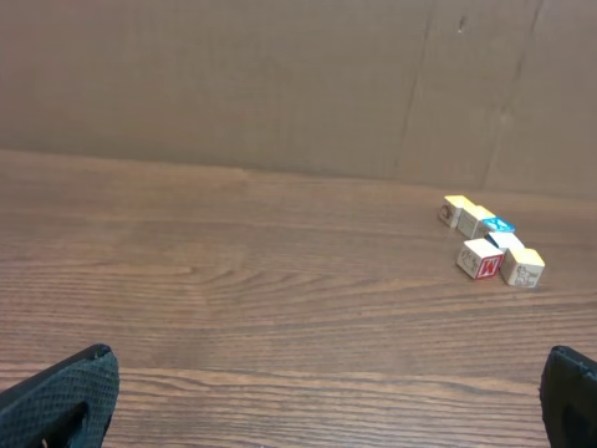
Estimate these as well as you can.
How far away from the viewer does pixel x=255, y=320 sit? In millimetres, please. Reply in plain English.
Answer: Looking through the camera, pixel x=255, y=320 is about 343 millimeters away.
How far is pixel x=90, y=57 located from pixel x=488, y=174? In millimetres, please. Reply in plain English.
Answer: The distance from pixel x=90, y=57 to pixel x=488, y=174 is 602 millimeters.
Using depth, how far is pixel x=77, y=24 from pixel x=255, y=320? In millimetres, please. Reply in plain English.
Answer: The distance from pixel x=77, y=24 to pixel x=255, y=320 is 466 millimeters.
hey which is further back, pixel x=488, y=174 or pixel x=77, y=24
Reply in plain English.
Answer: Between pixel x=488, y=174 and pixel x=77, y=24, the one lying at greater depth is pixel x=488, y=174.
